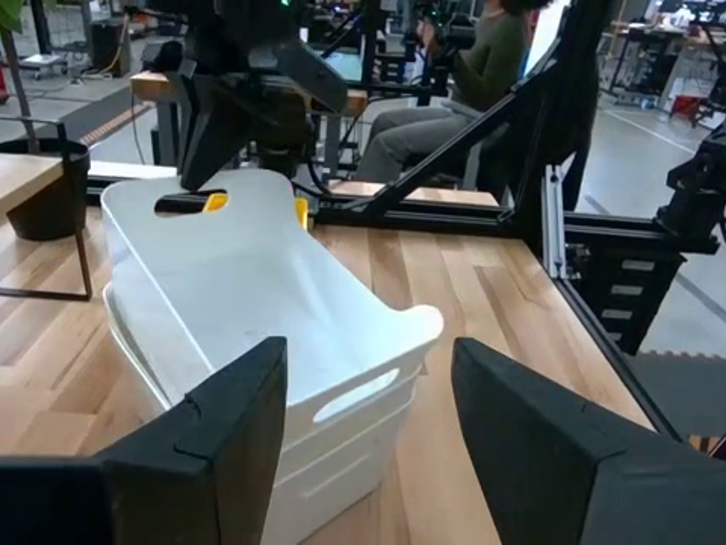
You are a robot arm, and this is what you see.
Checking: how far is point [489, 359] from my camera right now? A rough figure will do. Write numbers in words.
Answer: Ninety-three millimetres.
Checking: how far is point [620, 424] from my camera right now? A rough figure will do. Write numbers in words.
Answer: Sixty-nine millimetres.
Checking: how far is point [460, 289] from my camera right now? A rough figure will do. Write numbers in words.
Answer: Six hundred millimetres.
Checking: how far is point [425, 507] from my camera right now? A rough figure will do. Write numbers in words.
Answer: Three hundred thirty-three millimetres.
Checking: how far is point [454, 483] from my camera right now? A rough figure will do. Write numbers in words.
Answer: Three hundred fifty-three millimetres.
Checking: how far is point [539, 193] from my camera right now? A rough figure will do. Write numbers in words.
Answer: Seven hundred five millimetres.
